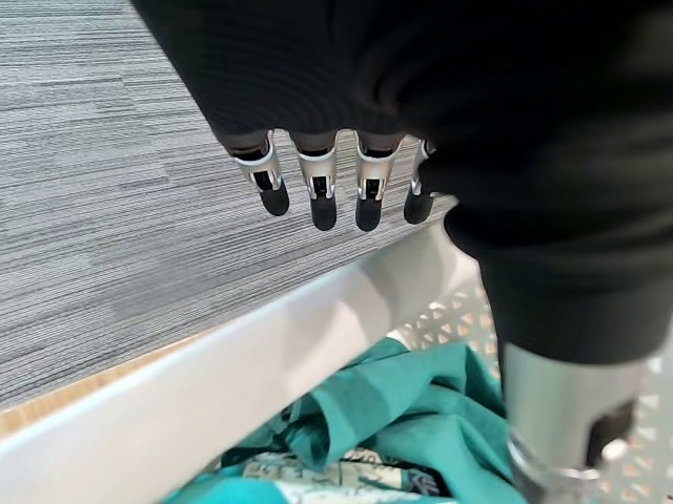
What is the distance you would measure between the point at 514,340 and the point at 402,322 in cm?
5.5

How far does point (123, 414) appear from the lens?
0.074 meters

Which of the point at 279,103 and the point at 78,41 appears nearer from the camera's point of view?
the point at 279,103

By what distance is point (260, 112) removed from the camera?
7.8cm

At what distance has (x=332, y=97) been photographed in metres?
0.071

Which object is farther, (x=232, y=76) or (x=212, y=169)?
(x=212, y=169)

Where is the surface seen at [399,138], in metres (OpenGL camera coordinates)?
(0.018, 0.044, -0.110)

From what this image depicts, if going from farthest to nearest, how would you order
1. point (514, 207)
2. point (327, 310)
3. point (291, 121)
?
point (327, 310) → point (291, 121) → point (514, 207)

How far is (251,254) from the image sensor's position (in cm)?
57.9

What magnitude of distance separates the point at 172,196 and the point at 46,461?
1.817ft

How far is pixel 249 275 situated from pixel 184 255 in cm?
10.6

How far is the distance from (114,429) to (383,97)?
91mm

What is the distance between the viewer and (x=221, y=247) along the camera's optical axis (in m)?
0.560

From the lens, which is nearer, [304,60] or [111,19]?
[304,60]

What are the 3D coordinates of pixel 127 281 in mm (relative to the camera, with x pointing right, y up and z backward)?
(-322, -16, -492)

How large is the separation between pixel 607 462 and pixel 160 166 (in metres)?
0.640

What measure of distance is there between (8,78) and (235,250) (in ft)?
1.386

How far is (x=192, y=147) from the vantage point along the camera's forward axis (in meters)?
0.583

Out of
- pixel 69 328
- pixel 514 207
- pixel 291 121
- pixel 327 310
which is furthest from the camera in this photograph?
pixel 69 328

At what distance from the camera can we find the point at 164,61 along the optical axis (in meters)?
0.601

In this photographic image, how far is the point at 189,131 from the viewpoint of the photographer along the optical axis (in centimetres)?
58.7

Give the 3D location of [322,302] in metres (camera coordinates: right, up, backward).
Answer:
(-0.007, -0.010, -0.108)

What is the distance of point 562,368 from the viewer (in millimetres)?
64
